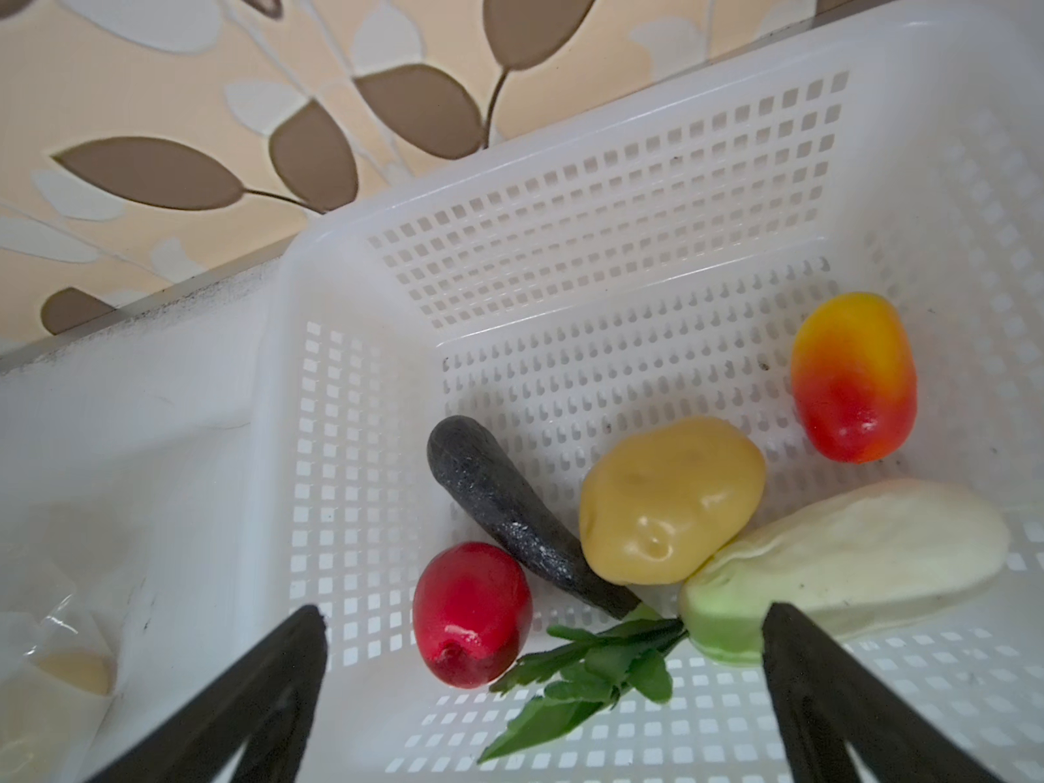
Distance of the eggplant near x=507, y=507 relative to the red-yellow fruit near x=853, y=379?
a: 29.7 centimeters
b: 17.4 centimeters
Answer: b
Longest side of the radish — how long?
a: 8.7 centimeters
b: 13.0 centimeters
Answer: b
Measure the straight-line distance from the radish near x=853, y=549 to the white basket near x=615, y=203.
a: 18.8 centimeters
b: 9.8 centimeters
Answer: a
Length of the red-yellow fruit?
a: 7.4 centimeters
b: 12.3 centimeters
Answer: a
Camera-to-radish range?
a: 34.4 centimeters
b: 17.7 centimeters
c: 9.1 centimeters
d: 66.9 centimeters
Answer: b
